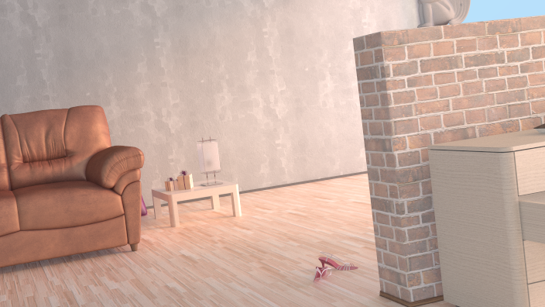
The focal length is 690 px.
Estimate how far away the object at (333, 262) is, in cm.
331.5
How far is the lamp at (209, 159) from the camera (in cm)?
531.7
